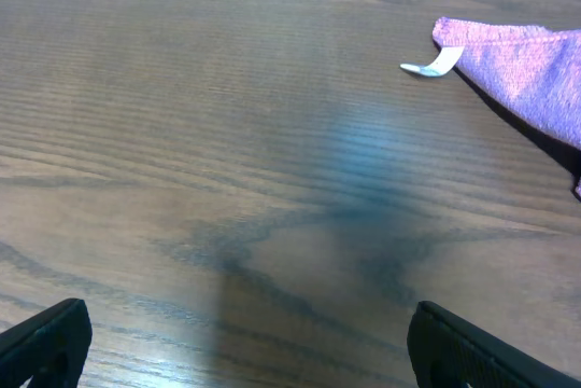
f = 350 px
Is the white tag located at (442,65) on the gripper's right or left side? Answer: right
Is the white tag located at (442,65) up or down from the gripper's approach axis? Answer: up
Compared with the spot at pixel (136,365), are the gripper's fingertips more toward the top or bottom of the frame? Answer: top
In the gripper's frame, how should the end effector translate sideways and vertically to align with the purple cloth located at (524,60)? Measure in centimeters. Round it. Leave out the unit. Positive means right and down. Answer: (+18, -5)
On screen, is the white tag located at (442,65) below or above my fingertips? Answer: above
